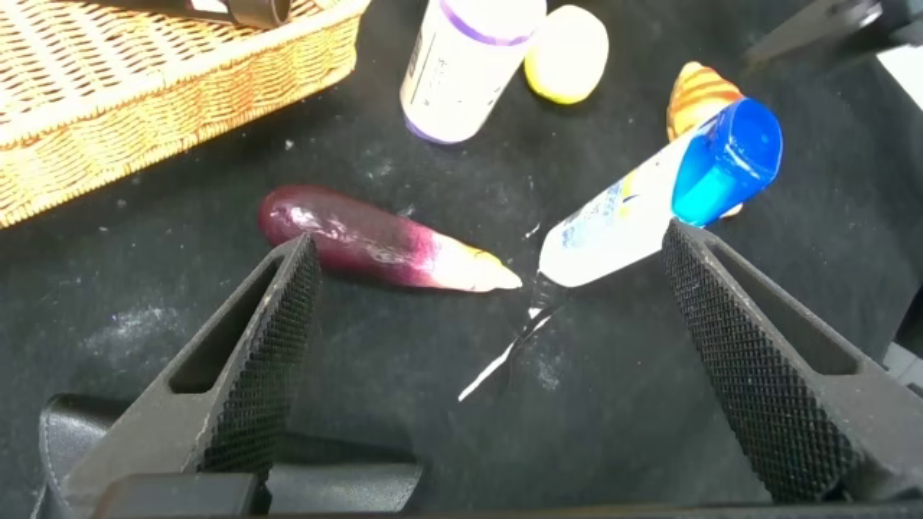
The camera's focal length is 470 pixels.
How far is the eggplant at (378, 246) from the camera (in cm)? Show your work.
Actual span ≈ 15.3 cm
Edge pixels: (261, 203), (495, 289)
Span in pixels = √((495 - 261)² + (289 - 203)²) = 249 px
Depth = focal length × actual span / span in pixels = 470 × 15.3 / 249 = 28.9 cm
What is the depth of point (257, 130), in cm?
30.6
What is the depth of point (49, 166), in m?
0.230
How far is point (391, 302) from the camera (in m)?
0.297
